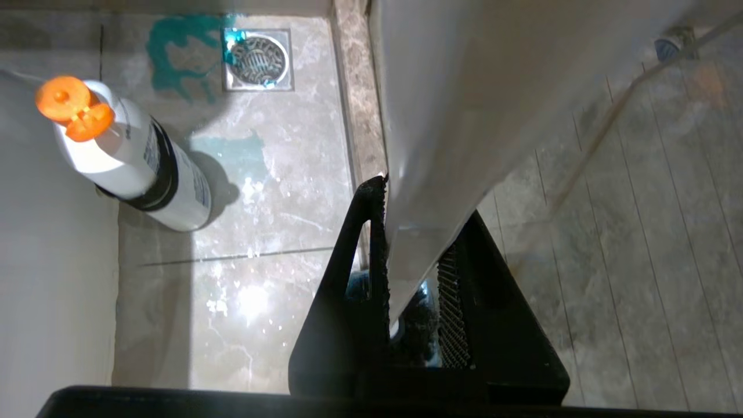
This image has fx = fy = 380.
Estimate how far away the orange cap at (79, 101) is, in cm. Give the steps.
Real size ≈ 2.7 cm
Edges: (60, 123), (90, 90)
Apparent size = √((90 - 60)² + (123 - 90)²) = 45 px
Depth = focal length × real size / apparent size = 380 × 2.7 / 45 = 22.8 cm
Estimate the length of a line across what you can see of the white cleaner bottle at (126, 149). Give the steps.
Real size ≈ 7.0 cm
Edges: (98, 186), (151, 117)
Apparent size = √((151 - 98)² + (186 - 117)²) = 87 px
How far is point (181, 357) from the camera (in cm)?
45.1
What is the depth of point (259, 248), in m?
0.495
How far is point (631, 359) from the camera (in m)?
0.531
